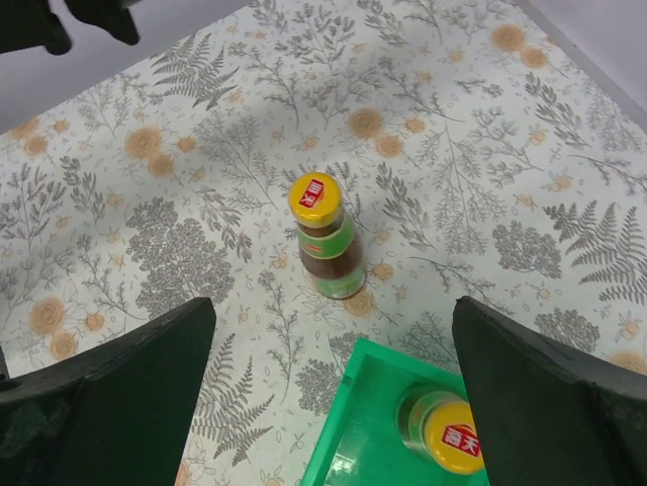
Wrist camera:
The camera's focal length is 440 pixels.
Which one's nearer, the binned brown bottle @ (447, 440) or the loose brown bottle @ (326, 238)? binned brown bottle
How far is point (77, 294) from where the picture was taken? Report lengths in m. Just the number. 0.472
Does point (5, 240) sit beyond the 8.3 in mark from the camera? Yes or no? yes
